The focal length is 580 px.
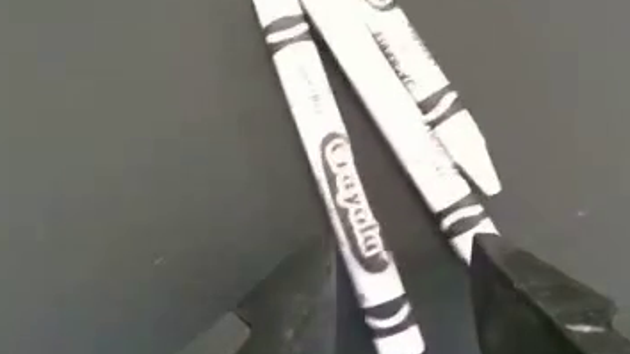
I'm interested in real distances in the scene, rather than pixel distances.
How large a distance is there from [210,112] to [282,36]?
21 millimetres

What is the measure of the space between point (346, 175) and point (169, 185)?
0.035 meters

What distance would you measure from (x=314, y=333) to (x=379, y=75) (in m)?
0.058

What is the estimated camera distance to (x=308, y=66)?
0.116 meters

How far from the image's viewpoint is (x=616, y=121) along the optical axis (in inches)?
5.01

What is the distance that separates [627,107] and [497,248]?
0.060 metres

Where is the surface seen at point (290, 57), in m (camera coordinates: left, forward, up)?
(0.005, 0.117, 0.024)

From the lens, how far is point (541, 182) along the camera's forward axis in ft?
0.404

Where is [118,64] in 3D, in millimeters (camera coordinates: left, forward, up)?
(39, 118, 22)

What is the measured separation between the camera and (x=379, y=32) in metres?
0.118

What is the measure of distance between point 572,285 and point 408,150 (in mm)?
45

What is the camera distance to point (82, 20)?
11.8 centimetres

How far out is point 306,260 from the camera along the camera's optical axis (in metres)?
0.092

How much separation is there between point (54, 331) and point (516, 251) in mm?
84

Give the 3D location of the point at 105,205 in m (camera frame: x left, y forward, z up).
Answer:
(0.040, 0.113, -0.005)

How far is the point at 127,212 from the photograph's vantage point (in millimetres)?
114

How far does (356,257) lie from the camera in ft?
0.371

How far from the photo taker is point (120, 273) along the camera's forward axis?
0.366 ft
